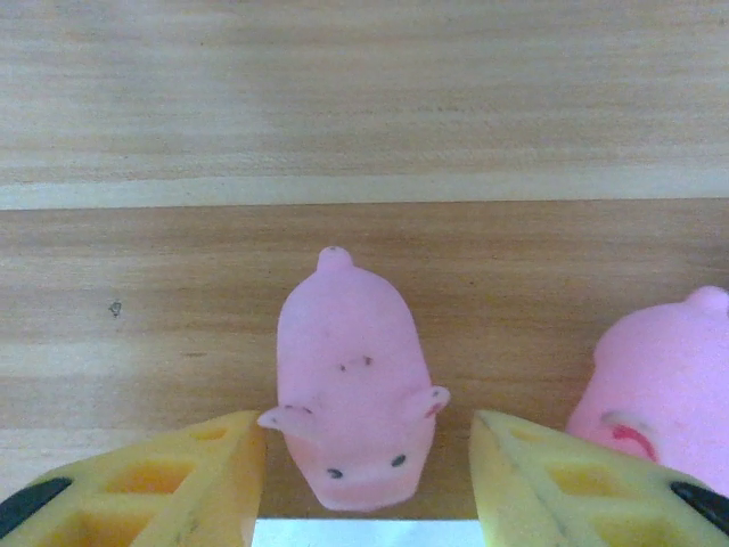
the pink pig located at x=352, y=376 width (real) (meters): 0.03
